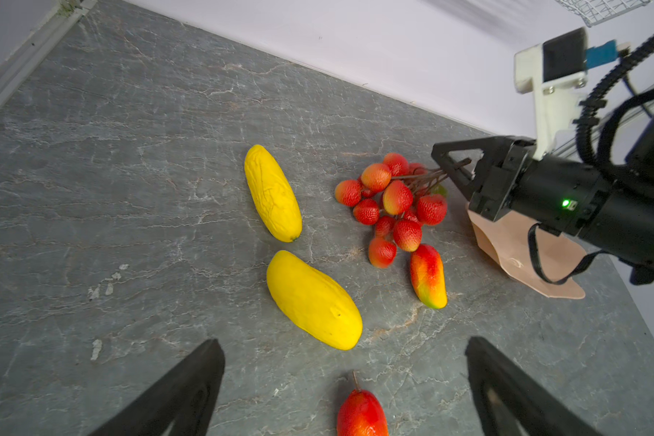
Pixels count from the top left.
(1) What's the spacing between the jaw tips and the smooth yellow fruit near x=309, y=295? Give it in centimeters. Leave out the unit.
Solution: 16.4
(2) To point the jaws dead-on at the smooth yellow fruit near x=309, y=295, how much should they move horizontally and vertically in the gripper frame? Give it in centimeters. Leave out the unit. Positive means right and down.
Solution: [-2.7, 9.6]
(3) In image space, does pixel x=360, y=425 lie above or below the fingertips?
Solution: below
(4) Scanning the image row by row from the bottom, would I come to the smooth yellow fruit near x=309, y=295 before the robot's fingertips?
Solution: no
